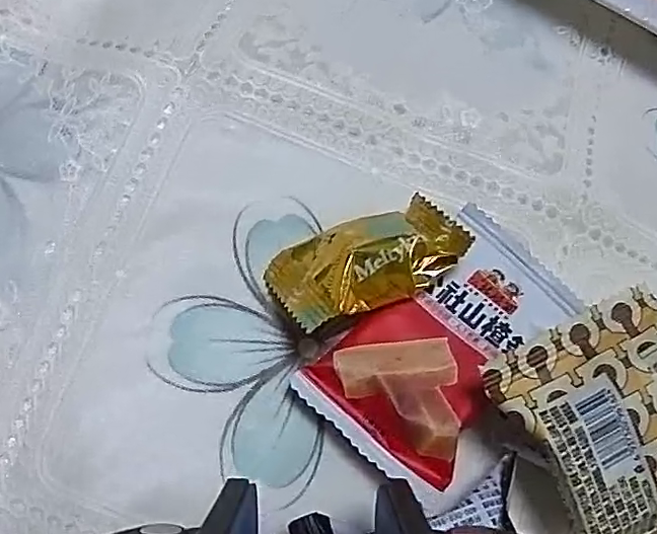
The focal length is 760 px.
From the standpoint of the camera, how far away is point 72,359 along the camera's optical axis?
0.19 meters

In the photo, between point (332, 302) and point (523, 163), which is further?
point (523, 163)

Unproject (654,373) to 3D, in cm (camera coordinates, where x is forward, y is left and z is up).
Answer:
(17.5, -8.1, -2.5)

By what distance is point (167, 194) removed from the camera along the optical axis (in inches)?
8.24

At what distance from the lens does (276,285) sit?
19.9 centimetres

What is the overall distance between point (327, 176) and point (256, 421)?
0.07 meters

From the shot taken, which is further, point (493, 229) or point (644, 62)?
point (644, 62)

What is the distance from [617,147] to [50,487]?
0.676ft

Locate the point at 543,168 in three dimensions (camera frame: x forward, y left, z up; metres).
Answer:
(0.234, -0.068, 0.032)

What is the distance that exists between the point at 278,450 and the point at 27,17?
0.16 meters

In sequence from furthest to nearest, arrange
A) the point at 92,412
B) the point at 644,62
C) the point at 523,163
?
the point at 644,62
the point at 523,163
the point at 92,412

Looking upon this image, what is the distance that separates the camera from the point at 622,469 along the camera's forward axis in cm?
17.1

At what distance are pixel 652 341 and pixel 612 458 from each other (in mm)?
32

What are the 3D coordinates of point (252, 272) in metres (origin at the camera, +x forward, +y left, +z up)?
(0.206, 0.021, -0.001)

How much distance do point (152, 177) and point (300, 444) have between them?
85mm

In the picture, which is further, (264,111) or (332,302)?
(264,111)

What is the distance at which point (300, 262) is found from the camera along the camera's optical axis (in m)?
0.20

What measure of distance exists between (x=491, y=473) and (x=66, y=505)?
4.21 inches

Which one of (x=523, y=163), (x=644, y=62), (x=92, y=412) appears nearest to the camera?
(x=92, y=412)

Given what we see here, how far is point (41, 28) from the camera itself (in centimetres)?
22.2

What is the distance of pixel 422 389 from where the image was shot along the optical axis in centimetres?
19.0

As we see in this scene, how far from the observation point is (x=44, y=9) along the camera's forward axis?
0.736ft

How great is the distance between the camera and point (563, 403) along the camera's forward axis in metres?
0.18
